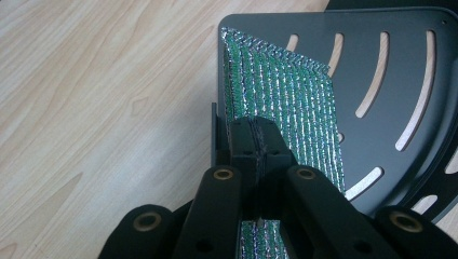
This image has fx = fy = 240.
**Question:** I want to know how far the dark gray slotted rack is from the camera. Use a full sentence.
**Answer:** As far as I can tell, the dark gray slotted rack is 184 millimetres from the camera.

